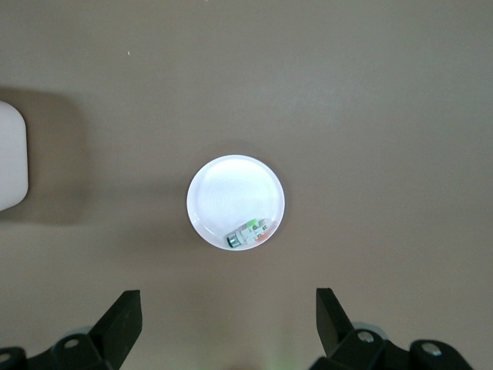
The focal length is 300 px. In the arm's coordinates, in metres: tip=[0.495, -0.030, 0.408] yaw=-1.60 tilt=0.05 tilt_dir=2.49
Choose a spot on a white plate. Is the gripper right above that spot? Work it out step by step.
White plate: pixel (235, 190)
Where the gripper would land: (247, 182)
Offset right in the picture: about -0.023 m
Offset up in the picture: about -0.015 m
Picture right, in the arm's axes = (cos(yaw), sin(yaw)) = (cos(-1.60), sin(-1.60)) = (-0.029, -1.000)
Picture up, in the arm's axes = (-sin(yaw), cos(yaw)) = (1.000, -0.029)
Move = offset right * picture right + offset up * picture up = -0.023 * (-0.029, -1.000) + (-0.015) * (1.000, -0.029) = (-0.014, 0.023) m
Target = tip + move = (0.495, -0.030) + (-0.014, 0.023) = (0.481, -0.007) m
Length of the move = sqrt((-0.014)^2 + 0.023^2) = 0.027 m
Lined up (within 0.02 m)? 0.027 >= 0.02, so no
